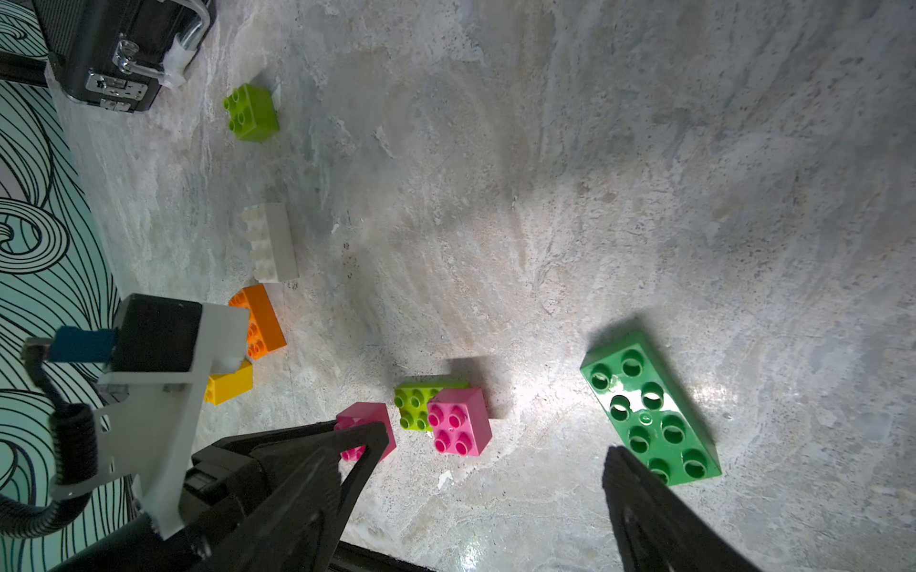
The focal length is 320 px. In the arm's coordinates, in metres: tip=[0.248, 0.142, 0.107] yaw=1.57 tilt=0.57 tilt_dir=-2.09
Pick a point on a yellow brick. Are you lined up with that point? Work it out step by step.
Yellow brick: pixel (228, 384)
Spot straight below the gripper: (557, 344)
Offset right in the image ≈ -0.338 m
Offset up in the image ≈ -0.100 m
Image right, in the arm's axes = (cos(yaw), sin(yaw)) = (cos(1.57), sin(1.57)) = (0.001, 1.000)
Image up, in the arm's axes = (-sin(yaw), cos(yaw)) = (-1.000, 0.001)
Move = offset right × image right + offset up × image up = -0.338 × (0.001, 1.000) + (-0.100) × (-1.000, 0.001) = (0.100, -0.338) m
New position = tip + move = (0.248, 0.142) + (0.100, -0.338) = (0.348, -0.196) m
Length of the move = √(0.100² + (-0.338)²) = 0.352 m
Lined up (within 0.02 m)? 0.352 ≥ 0.02, so no
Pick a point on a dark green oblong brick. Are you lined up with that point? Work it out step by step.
Dark green oblong brick: pixel (650, 412)
Spot straight below the gripper: (557, 344)
Offset right in the image ≈ 0.048 m
Offset up in the image ≈ -0.016 m
Image right, in the arm's axes = (cos(yaw), sin(yaw)) = (cos(1.57), sin(1.57)) = (0.001, 1.000)
Image up, in the arm's axes = (-sin(yaw), cos(yaw)) = (-1.000, 0.001)
Move = offset right × image right + offset up × image up = 0.048 × (0.001, 1.000) + (-0.016) × (-1.000, 0.001) = (0.016, 0.048) m
New position = tip + move = (0.248, 0.142) + (0.016, 0.048) = (0.264, 0.190) m
Length of the move = √(0.016² + 0.048²) = 0.051 m
Lined up (within 0.02 m)? 0.051 ≥ 0.02, so no
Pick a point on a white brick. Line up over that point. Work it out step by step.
White brick: pixel (269, 242)
Spot straight below the gripper: (557, 344)
Offset right in the image ≈ -0.241 m
Offset up in the image ≈ 0.045 m
Image right, in the arm's axes = (cos(yaw), sin(yaw)) = (cos(1.57), sin(1.57)) = (0.001, 1.000)
Image up, in the arm's axes = (-sin(yaw), cos(yaw)) = (-1.000, 0.001)
Move = offset right × image right + offset up × image up = -0.241 × (0.001, 1.000) + 0.045 × (-1.000, 0.001) = (-0.045, -0.241) m
New position = tip + move = (0.248, 0.142) + (-0.045, -0.241) = (0.203, -0.099) m
Length of the move = √((-0.045)² + (-0.241)²) = 0.245 m
Lined up to begin with (within 0.02 m)? 0.245 ≥ 0.02, so no
